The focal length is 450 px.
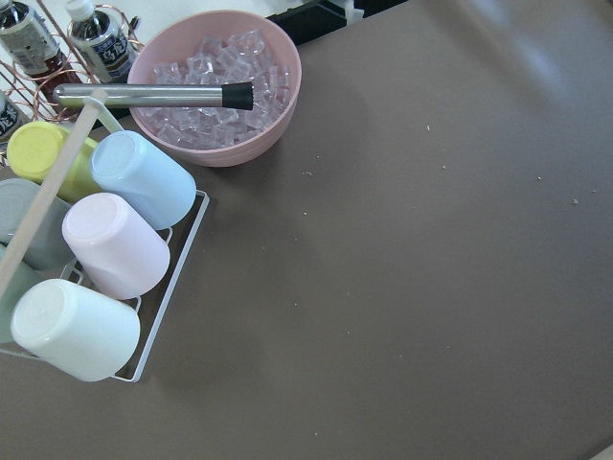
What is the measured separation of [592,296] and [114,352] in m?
0.489

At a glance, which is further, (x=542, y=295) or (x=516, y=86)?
(x=516, y=86)

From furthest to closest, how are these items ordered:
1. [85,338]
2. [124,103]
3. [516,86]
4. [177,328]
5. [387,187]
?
[516,86] → [387,187] → [177,328] → [124,103] → [85,338]

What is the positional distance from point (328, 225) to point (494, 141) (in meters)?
0.237

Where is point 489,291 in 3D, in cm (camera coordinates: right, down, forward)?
(20.2, 6.5, 49.2)

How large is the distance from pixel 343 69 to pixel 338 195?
0.192 metres

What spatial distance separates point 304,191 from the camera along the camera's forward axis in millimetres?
549

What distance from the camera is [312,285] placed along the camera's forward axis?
0.506 m

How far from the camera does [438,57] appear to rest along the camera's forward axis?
611mm

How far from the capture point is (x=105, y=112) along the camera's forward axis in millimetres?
412

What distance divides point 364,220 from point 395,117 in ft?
0.498

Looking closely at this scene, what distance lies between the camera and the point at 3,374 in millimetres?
489

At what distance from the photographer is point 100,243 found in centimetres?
37.5

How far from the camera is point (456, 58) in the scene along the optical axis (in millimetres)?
608

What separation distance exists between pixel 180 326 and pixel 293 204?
192 millimetres

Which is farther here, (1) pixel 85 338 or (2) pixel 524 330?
(2) pixel 524 330

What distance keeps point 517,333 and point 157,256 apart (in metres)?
0.379

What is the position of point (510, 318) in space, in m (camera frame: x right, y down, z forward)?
(0.220, 0.093, 0.480)

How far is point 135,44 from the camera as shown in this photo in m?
0.640

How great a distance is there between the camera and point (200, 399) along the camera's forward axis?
46.8 cm

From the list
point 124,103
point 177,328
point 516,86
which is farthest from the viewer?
point 516,86

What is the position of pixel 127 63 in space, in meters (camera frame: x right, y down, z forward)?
(-0.234, -0.221, 0.582)

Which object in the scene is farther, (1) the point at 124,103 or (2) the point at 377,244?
(2) the point at 377,244
